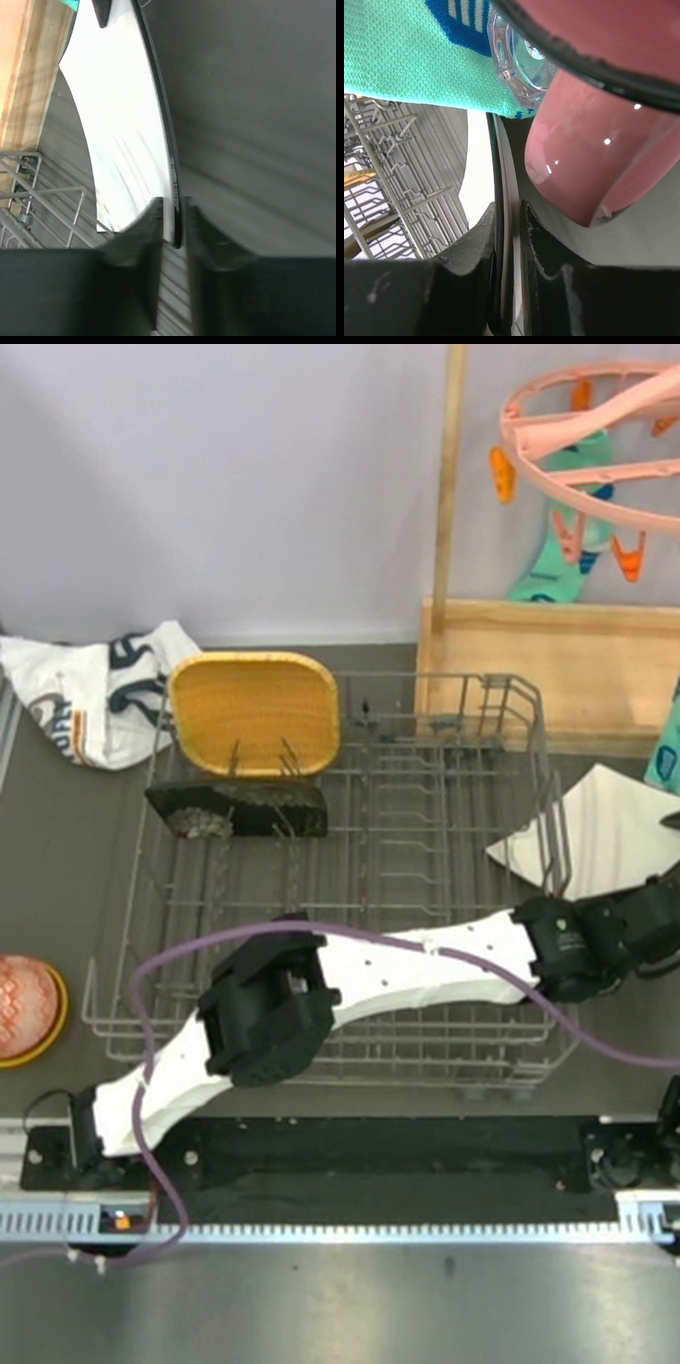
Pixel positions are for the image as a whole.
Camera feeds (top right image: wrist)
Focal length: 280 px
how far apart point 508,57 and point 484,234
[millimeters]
The distance of point 508,57 from point 484,234 is about 68 millimeters.
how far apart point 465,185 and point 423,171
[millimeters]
The distance of point 465,185 from point 423,171 is about 108 millimeters.
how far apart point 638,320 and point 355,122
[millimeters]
The distance of point 638,320 from point 355,122 is about 297 millimeters.
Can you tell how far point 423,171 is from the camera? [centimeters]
Along the camera's viewing axis, point 423,171 is 42.0 centimeters out.
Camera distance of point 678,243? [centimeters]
In this image, the depth of point 678,243 is roughly 16.0 centimeters.
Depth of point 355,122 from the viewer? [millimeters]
Point 355,122 is at a depth of 268 millimeters.
